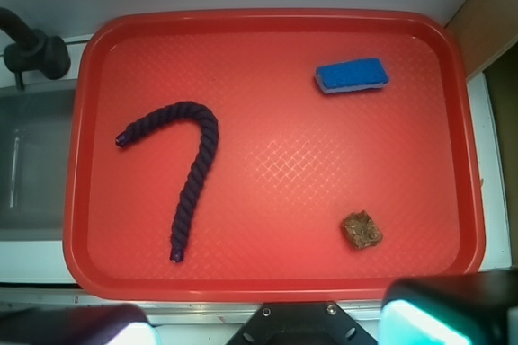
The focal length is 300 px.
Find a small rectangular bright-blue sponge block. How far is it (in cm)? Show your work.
Location: (358, 75)
Edges: (317, 80), (385, 71)
Size in pixels = √((385 − 317)² + (80 − 71)²) = 69 px
True size ≈ 7.2 cm
Distance from the camera = focal length × true size ÷ size in pixels = 300 × 7.2 ÷ 69 = 31.3 cm
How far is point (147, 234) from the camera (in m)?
0.29
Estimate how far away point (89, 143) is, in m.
0.29
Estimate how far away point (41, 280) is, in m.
0.28
